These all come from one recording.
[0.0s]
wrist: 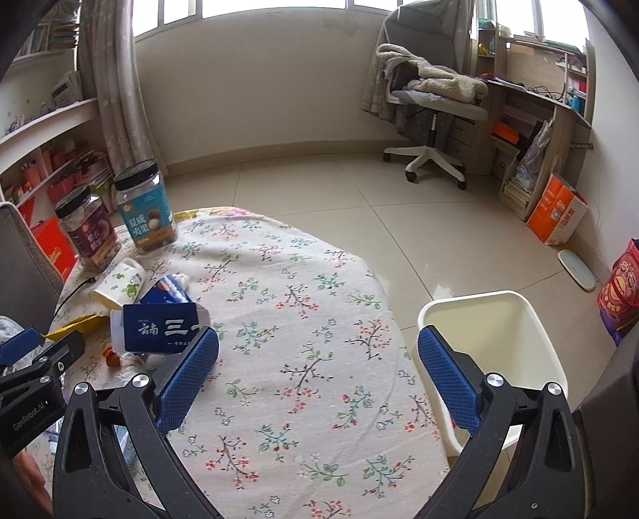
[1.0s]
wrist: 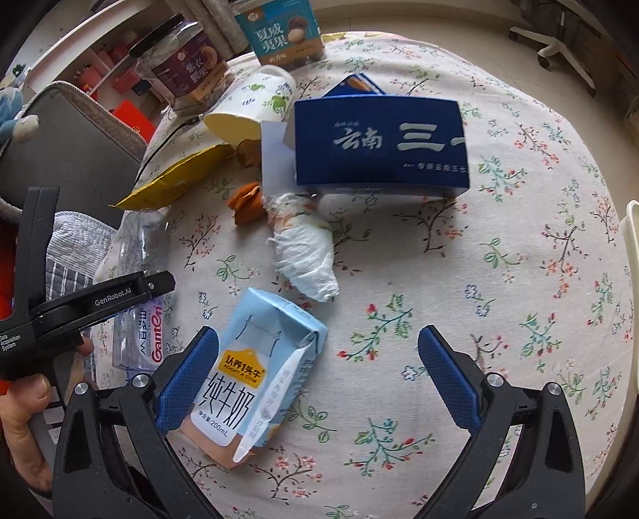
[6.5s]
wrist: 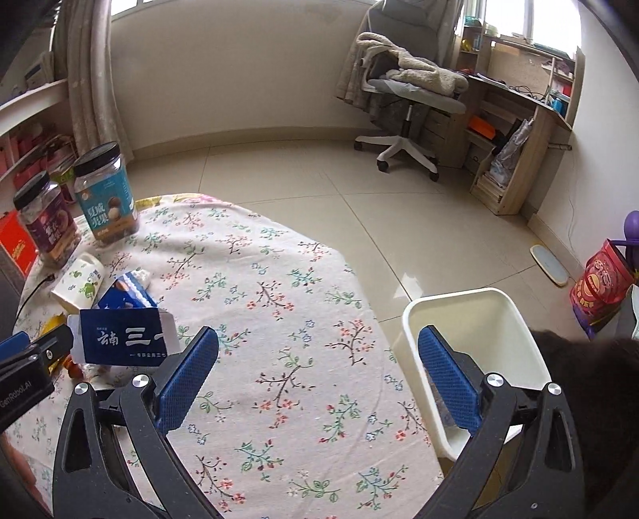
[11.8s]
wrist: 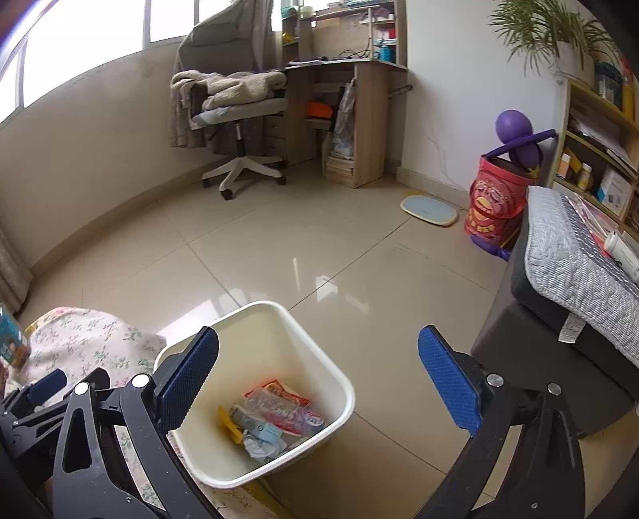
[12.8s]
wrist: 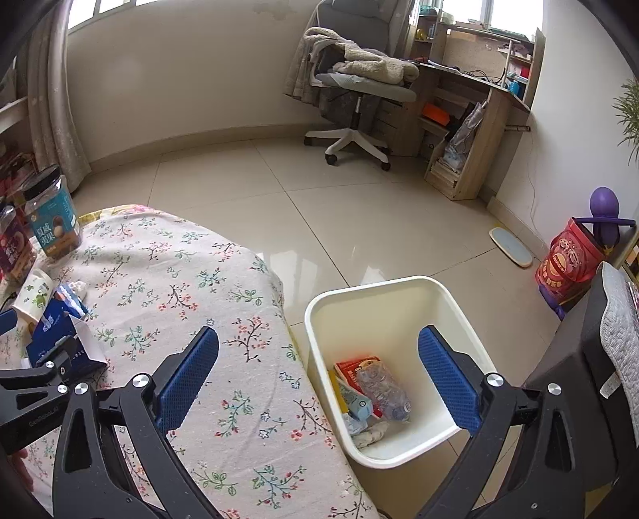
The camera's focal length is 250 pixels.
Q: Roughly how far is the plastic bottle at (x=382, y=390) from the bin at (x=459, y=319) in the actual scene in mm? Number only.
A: 194
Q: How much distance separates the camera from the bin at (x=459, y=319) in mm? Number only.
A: 309
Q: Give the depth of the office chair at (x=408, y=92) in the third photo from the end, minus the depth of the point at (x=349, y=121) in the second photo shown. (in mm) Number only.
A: 772
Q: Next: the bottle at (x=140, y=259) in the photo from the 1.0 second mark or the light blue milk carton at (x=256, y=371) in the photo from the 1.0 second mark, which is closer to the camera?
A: light blue milk carton
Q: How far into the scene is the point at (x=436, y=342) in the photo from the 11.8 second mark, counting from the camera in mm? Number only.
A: 92
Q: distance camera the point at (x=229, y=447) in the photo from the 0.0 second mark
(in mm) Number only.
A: 181
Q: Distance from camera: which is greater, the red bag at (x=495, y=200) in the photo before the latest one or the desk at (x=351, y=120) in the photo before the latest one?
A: desk
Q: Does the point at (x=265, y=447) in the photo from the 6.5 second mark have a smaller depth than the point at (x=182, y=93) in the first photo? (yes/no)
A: Yes.
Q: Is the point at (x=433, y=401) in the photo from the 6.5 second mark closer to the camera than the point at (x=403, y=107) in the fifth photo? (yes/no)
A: Yes.
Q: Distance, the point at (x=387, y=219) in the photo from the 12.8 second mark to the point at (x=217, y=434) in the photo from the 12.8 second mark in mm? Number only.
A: 932
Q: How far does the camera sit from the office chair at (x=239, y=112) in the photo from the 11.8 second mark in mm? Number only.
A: 992
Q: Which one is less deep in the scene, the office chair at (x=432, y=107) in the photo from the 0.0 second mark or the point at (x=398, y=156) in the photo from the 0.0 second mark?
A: office chair at (x=432, y=107) in the photo from the 0.0 second mark
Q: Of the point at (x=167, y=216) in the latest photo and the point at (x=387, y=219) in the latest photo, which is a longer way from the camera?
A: point at (x=387, y=219) in the latest photo
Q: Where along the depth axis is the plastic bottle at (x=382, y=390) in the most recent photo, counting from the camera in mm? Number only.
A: 397
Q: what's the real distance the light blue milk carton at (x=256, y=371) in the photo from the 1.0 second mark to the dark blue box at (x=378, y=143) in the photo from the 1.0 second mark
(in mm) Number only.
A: 153
